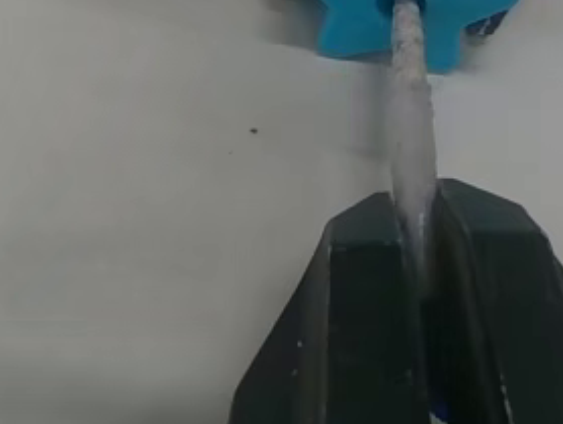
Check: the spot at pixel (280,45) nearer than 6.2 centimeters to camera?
No
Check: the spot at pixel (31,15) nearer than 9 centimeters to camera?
No
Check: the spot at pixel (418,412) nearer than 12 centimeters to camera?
Yes
